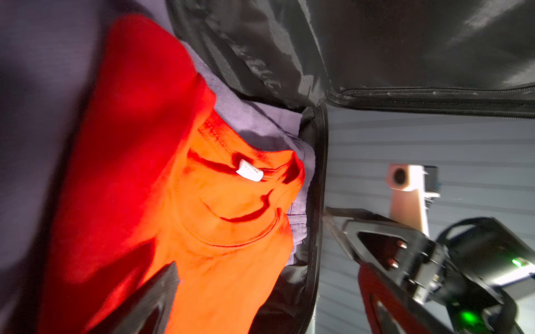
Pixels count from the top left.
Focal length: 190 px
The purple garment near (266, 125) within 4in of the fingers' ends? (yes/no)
No.
